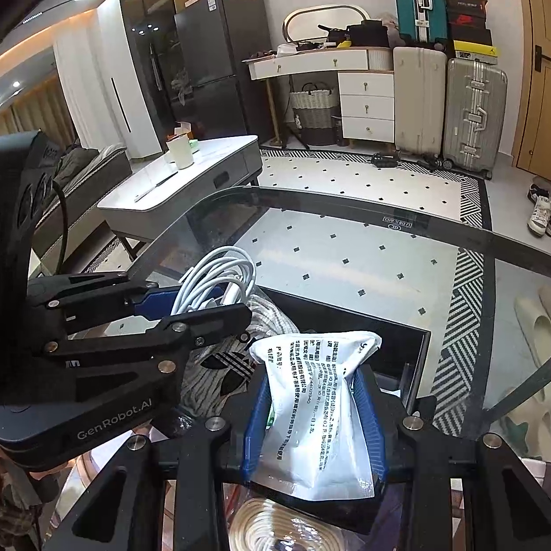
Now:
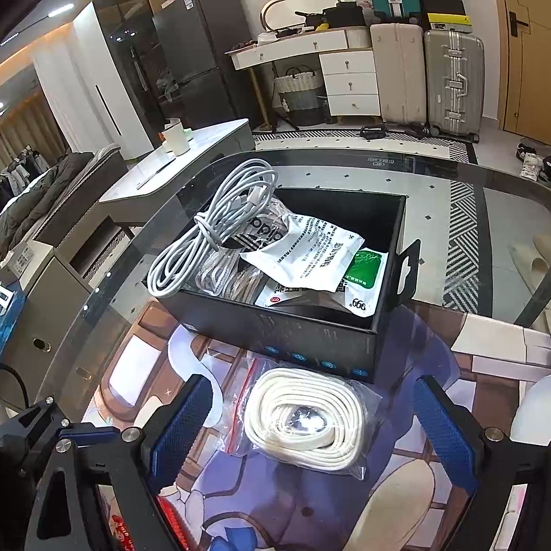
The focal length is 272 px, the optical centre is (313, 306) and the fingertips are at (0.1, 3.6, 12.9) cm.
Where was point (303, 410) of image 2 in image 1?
[287, 542]
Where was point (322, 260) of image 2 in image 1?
[334, 426]
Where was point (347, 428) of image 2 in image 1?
out of view
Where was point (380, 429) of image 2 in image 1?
out of view
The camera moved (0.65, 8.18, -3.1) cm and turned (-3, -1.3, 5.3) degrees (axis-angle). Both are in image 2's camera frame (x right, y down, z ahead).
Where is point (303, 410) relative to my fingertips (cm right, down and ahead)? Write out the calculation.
Match in image 1: (287, 542)
Lens distortion: too large to triangulate
Depth by eye ~ 16.7 cm
Right of the camera ~ -0.6 cm
Down from the camera ~ 6.7 cm
From the fingertips = (right, down, depth) - fingertips = (-0.6, 6.7, 16.7) - (0.1, 3.6, 12.9) = (-0.7, 3.1, 3.8) cm
Between the fingers? no
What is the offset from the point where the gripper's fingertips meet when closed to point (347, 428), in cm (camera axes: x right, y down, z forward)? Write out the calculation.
Match in image 1: out of view, so can't triangulate
Depth by eye ~ 15.0 cm
Right of the camera ~ 2.0 cm
Down from the camera ~ 7.3 cm
From the fingertips = (right, down, depth) - fingertips = (2.0, 7.3, 15.0) - (0.1, 3.6, 12.9) = (1.9, 3.7, 2.1) cm
Between the fingers? no
